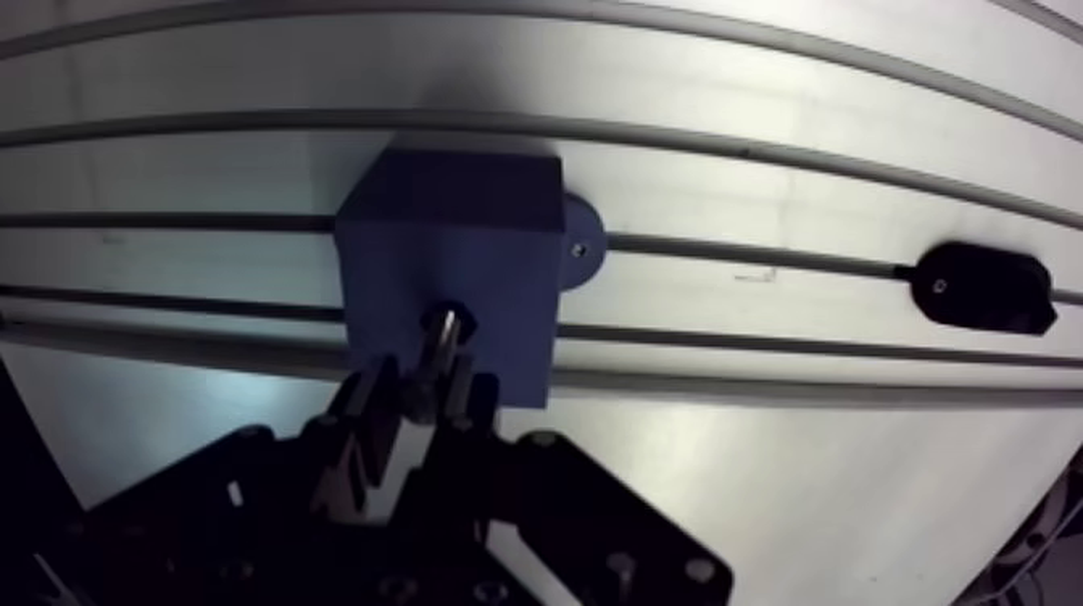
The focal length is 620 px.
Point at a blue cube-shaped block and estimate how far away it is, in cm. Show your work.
Pixel: (448, 224)
Edges: (342, 269), (559, 283)
Size in the image = √((559 − 342)² + (283 − 269)²) = 217 px
Actual size ≈ 7.2 cm
Distance from the camera = focal length × actual size / size in the image = 620 × 7.2 / 217 = 20.6 cm
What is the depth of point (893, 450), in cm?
33.3
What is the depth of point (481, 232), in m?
0.193
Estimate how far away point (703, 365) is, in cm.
31.0
